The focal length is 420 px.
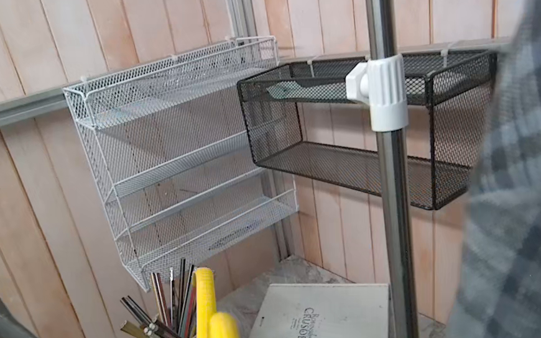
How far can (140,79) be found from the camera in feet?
2.108

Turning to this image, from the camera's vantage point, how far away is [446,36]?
0.576 metres

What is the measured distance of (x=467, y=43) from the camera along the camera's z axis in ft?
1.717

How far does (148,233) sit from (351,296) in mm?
372

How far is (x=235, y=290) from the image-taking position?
0.836 metres

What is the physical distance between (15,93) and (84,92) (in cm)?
10.4

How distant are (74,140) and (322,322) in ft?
1.628

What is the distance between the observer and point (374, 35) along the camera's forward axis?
0.325 metres

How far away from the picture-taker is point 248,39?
0.793 meters

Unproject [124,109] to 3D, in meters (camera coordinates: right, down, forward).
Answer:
(-0.220, -0.081, 0.615)

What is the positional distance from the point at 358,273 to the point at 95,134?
1.693 ft

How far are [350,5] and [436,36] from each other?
132 millimetres

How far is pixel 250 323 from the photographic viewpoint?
2.401 feet

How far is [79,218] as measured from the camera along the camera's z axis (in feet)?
2.237

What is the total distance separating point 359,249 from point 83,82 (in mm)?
538

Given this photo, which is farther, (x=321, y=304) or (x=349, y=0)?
(x=321, y=304)

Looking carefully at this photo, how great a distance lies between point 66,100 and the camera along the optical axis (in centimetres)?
63.6

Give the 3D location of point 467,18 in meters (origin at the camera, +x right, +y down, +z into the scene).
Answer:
(0.236, -0.167, 0.548)

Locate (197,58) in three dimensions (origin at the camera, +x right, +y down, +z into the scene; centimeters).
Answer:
(-12.4, -16.6, 69.9)
